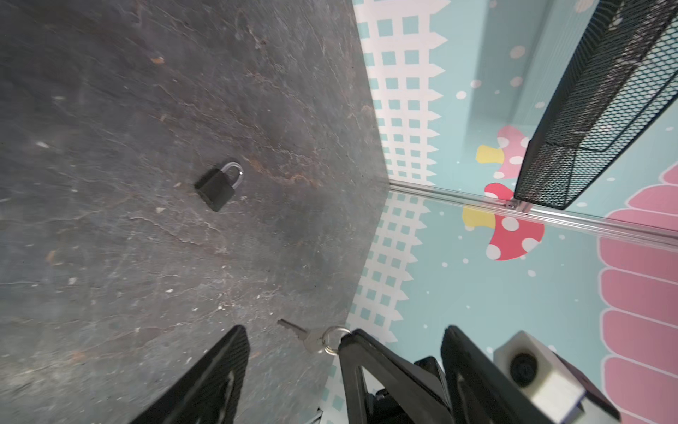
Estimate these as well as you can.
Query: Project the fingertip-to-black padlock vector onto the approach axis: how long is it in inches?
Result: 6.3 inches
Query: Please report the left/right offset of the black padlock from the gripper. Answer in inches.
Result: 4.9 inches left
